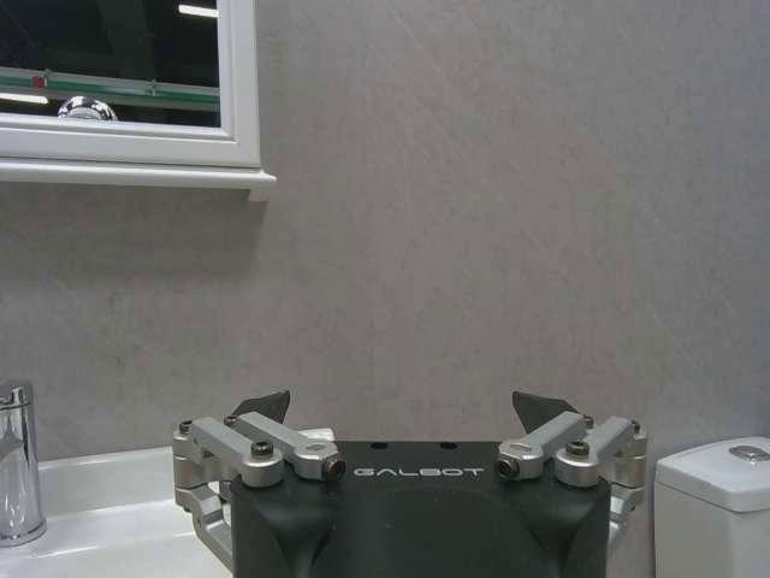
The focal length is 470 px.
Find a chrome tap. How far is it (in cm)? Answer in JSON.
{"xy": [22, 523], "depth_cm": 55.6}
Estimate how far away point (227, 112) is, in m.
0.60
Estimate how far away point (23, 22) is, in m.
0.56
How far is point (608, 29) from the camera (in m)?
0.92
